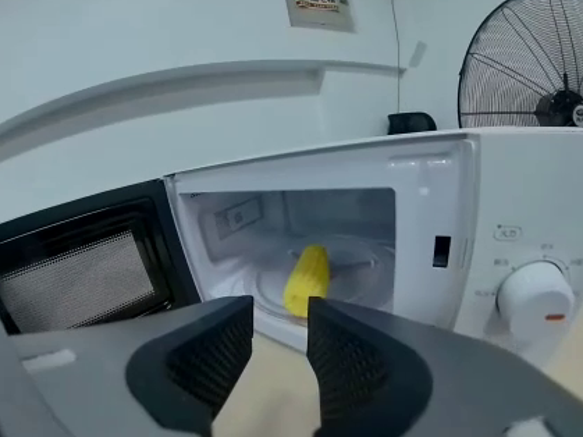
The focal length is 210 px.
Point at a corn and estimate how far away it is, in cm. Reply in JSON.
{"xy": [308, 280], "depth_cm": 23.9}
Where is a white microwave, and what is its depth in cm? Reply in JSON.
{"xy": [475, 233], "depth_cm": 8.3}
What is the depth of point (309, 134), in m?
1.245
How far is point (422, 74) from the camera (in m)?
1.148
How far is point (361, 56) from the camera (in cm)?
111.5
